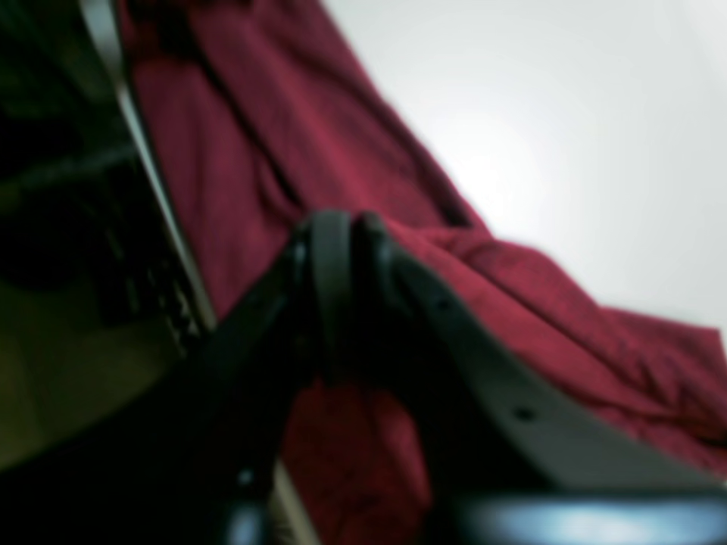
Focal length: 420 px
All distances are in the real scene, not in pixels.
distance the spot at pixel <85, 374> to the spot at pixel <393, 68>:
1.027 meters.
measured depth of the spot at pixel <273, 216>:
0.236 meters.
Euclidean the spot at pixel <434, 57>–the spot at pixel <273, 216>:
0.164 meters.
the spot at pixel <491, 415> depth:
0.055 meters.
camera depth of the spot at pixel <393, 68>:
0.284 meters.
